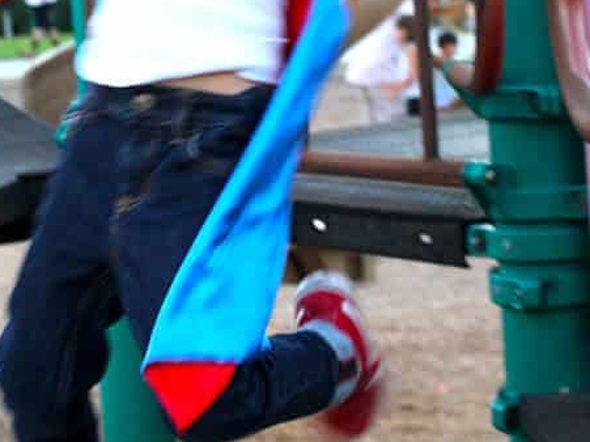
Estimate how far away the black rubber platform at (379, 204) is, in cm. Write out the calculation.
Endpoints: (293, 213), (485, 213)
True size ≈ 27.1 cm
Apparent size = 485 − 293 = 192 px
Focal length ≈ 1770 px
Distance = focal length × true size / apparent size = 1770 × 27.1 / 192 = 249.8 cm
